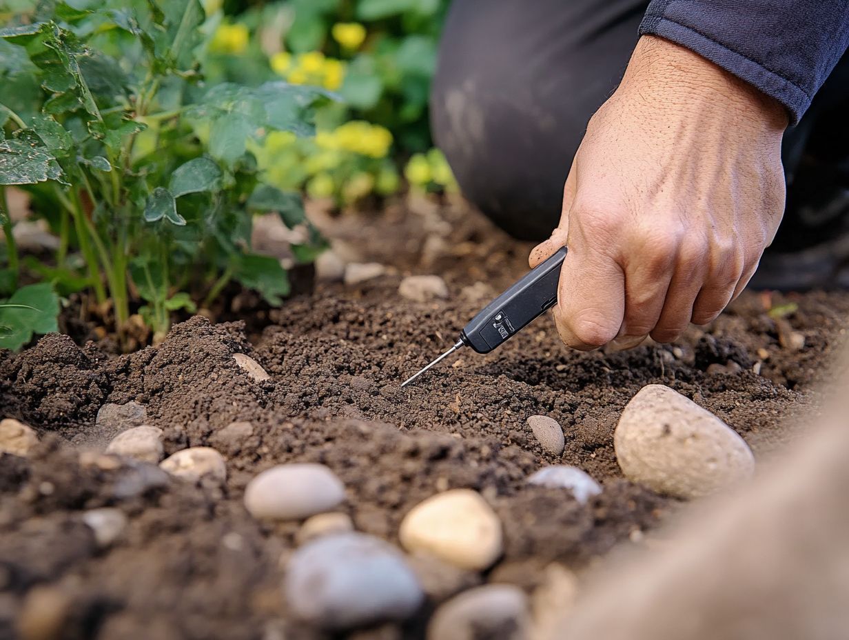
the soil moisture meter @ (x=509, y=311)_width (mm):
17
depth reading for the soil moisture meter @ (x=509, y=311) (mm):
478
